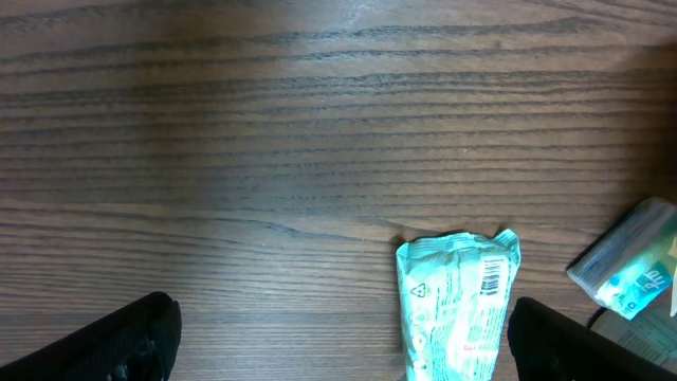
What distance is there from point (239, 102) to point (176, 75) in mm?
29

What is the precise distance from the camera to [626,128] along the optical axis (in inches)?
7.90

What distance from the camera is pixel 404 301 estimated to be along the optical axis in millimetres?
203

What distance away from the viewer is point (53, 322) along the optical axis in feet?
0.646

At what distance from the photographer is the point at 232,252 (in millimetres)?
195

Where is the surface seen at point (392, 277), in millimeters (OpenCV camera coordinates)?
(35, 56, 223)

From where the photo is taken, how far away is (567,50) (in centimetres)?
17.4

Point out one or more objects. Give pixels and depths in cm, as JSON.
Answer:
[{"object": "teal packet", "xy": [456, 307], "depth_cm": 20.8}]

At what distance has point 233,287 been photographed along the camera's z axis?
0.206 m

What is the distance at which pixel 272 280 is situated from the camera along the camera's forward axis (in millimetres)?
208

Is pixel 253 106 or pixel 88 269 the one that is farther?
pixel 88 269

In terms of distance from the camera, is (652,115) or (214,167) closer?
(214,167)

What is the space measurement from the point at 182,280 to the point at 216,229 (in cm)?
4.1

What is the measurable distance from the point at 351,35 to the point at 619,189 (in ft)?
0.655

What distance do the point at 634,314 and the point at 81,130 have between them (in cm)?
34.9

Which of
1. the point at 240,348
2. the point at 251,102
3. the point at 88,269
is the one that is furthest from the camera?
the point at 240,348

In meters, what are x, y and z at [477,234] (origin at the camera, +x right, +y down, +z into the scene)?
(0.087, 0.027, 0.217)

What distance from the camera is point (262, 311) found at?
0.715ft
